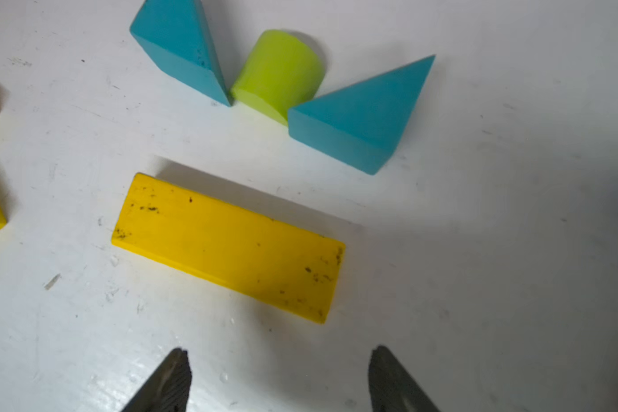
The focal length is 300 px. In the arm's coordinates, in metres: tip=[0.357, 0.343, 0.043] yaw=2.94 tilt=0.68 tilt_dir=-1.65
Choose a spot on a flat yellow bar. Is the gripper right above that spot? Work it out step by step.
Flat yellow bar: at (230, 246)
Going straight down, the gripper lands at: (288, 339)
Error right in the picture ~ -0.022 m
Error up in the picture ~ 0.034 m
Picture right, in the arm's axes = (cos(yaw), sin(yaw)) = (cos(2.94), sin(2.94)) = (-0.980, 0.200)
Picture up, in the arm's axes = (-sin(yaw), cos(yaw)) = (-0.200, -0.980)
Move = error right * picture right + error up * picture up = -0.022 * (-0.980, 0.200) + 0.034 * (-0.200, -0.980) = (0.015, -0.038) m
New position = tip + move = (0.357, 0.343) + (0.015, -0.038) = (0.372, 0.305) m
Length of the move = sqrt(0.015**2 + (-0.038)**2) = 0.041 m
Lined up (within 0.02 m)? 0.041 >= 0.02, so no
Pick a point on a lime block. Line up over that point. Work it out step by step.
Lime block: at (278, 70)
Going straight down, the gripper lands at: (288, 339)
Error right in the picture ~ -0.004 m
Error up in the picture ~ 0.102 m
Picture right, in the arm's axes = (cos(yaw), sin(yaw)) = (cos(2.94), sin(2.94)) = (-0.980, 0.200)
Picture up, in the arm's axes = (-sin(yaw), cos(yaw)) = (-0.200, -0.980)
Move = error right * picture right + error up * picture up = -0.004 * (-0.980, 0.200) + 0.102 * (-0.200, -0.980) = (-0.016, -0.101) m
New position = tip + move = (0.357, 0.343) + (-0.016, -0.101) = (0.341, 0.242) m
Length of the move = sqrt((-0.016)**2 + (-0.101)**2) = 0.102 m
Already lined up (within 0.02 m)? 0.102 >= 0.02, so no
